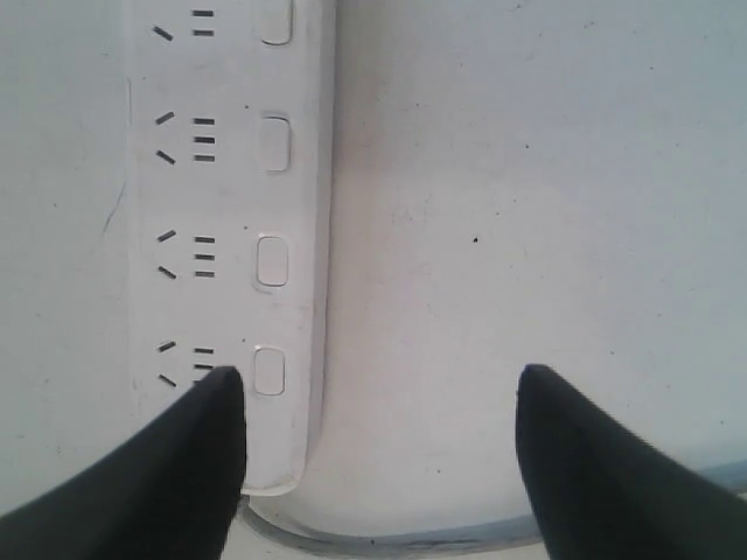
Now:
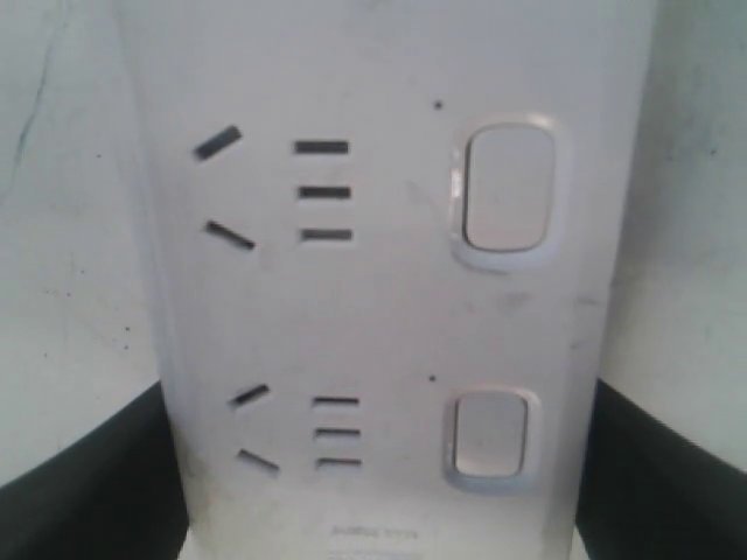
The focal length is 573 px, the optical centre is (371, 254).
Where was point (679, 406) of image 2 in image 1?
[431, 336]
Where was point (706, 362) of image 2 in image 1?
[439, 310]
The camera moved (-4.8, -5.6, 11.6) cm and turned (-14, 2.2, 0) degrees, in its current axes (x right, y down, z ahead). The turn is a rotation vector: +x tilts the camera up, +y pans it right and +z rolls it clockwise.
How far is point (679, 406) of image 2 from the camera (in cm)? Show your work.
Match in image 1: (431, 336)
Lens distortion: small
With the camera's turn undone = (431, 336) rotated by (14, -2.2, 0) degrees = (408, 195)
Shift in x = 408 - 679 = -271 px
Pixels from centre = 408 - 371 = 37 px
Depth = (focal length * move right - pixels from centre * move ahead) / shift = (573 * (-4.8) - 37 * 11.6) / (-271) = (-2750.4 - 429.2) / (-271) = -3179.6 / (-271) = 11.7 cm
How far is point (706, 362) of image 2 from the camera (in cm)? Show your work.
Match in image 1: (439, 310)
Lens distortion: small
With the camera's turn undone = (439, 310) rotated by (14, -2.2, 0) degrees = (417, 169)
Shift in x = 417 - 706 = -289 px
Pixels from centre = 417 - 371 = 46 px
Depth = (focal length * move right - pixels from centre * move ahead) / shift = (573 * (-4.8) - 46 * 11.6) / (-289) = (-2750.4 - 533.6) / (-289) = -3284 / (-289) = 11.4 cm
